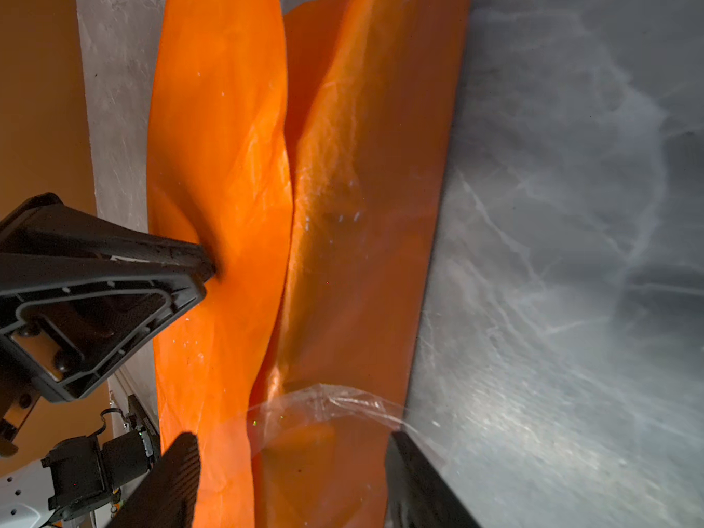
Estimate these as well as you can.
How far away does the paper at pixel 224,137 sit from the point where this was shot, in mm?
117 mm
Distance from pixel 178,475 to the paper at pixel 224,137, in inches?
3.8 in
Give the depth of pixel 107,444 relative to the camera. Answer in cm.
48.1 cm
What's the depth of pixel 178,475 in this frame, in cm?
7.6 cm
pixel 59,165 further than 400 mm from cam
yes
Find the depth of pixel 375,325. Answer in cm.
13.8 cm
